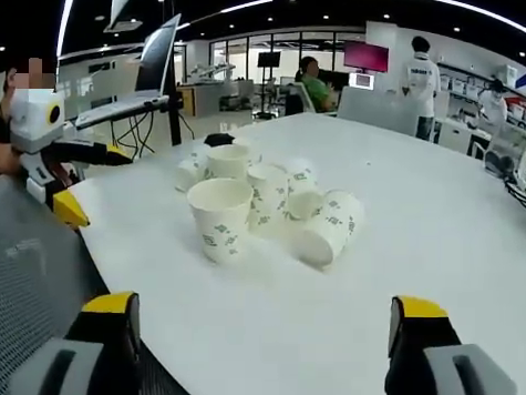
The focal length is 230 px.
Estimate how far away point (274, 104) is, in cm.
490.5
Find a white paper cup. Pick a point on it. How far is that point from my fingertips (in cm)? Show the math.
Where the fingertips would meet: pixel (283, 281), depth ≈ 12.8 cm
White paper cup: pixel (229, 194), depth ≈ 28.2 cm
Forward = object depth - fingertip depth = 28.2 - 12.8 = 15.4 cm
Right of the fingertips ≈ -5.2 cm
Down from the fingertips ≈ -4.5 cm
Straight-line distance = √(forward² + right² + down²) = √(15.4² + (-5.2)² + (-4.5)²) = 16.9 cm
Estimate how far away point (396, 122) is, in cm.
97.3
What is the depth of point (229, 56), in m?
5.202
